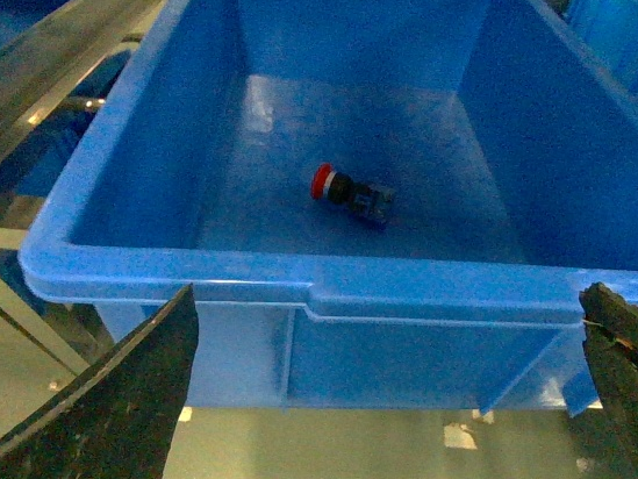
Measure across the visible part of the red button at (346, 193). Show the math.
Physical size ≈ 7.9 cm
Opposite edges: (312, 179), (390, 211)
Size in the image = √((390 - 312)² + (211 - 179)²) = 84 px
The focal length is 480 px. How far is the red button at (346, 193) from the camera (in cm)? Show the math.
Distance from the camera = focal length · physical size / size in the image = 480 · 7.9 / 84 = 45.1 cm
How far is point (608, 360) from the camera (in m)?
0.092
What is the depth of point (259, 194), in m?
0.475
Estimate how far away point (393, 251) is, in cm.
44.3
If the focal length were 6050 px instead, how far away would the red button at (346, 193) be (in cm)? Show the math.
Distance from the camera = focal length · physical size / size in the image = 6050 · 7.9 / 84 = 569.0 cm
